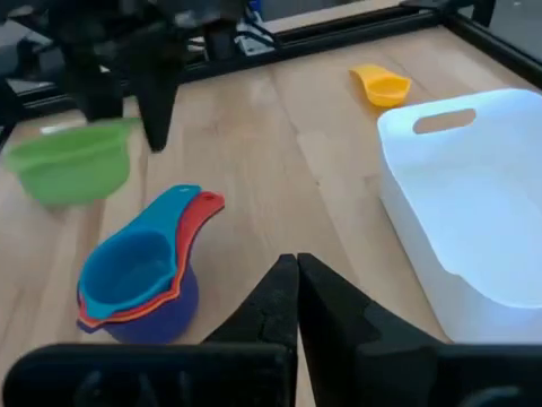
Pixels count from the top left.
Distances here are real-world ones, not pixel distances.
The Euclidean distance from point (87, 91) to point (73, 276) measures 17.8 centimeters.
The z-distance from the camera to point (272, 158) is 42.0 centimeters.
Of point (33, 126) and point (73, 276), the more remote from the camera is point (33, 126).
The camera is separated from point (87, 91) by 25.3 centimeters.
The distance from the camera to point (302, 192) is 37.6 centimeters.
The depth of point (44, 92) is 58.3 centimeters.
